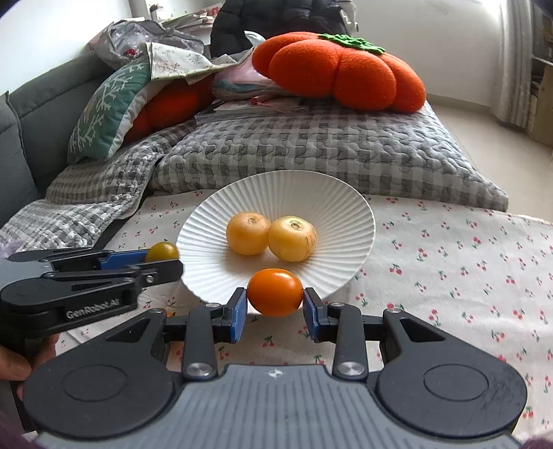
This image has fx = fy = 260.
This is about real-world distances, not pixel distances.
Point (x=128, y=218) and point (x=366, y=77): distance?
about 0.483 meters
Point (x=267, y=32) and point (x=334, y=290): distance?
about 1.135 meters
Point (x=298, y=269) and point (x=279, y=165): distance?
about 0.178 meters
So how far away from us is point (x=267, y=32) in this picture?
about 0.858 meters
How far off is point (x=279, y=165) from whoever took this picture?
about 0.365 meters
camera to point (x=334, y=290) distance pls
about 0.194 meters
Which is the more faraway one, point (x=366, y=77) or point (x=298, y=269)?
point (x=366, y=77)
